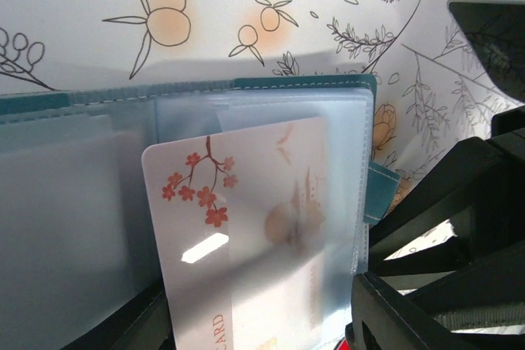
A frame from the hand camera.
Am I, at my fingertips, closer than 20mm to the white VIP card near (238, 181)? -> nope
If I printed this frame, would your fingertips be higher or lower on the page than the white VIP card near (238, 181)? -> lower
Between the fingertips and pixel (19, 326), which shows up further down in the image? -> pixel (19, 326)
